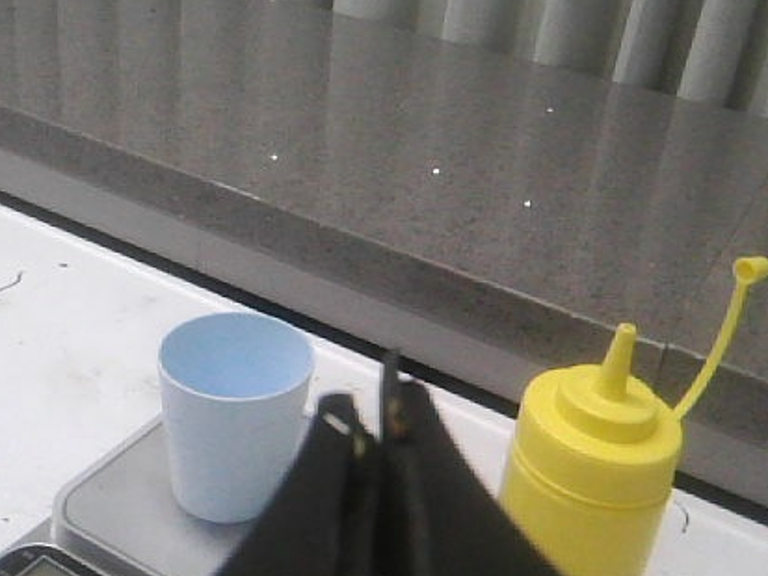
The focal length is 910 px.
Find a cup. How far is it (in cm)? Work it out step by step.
Position in the image: (237, 415)
Endpoints: (236, 313), (236, 523)
Span in the image = 523 - 313 = 210 px
True span ≈ 10.2 cm
Depth = focal length · true span / span in the image = 910 · 10.2 / 210 = 44.2 cm
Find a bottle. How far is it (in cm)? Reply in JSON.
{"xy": [588, 498], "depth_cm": 33.9}
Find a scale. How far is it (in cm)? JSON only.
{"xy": [106, 515], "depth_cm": 44.9}
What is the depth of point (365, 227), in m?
0.66
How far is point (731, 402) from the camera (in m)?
0.54
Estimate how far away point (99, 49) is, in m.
1.00
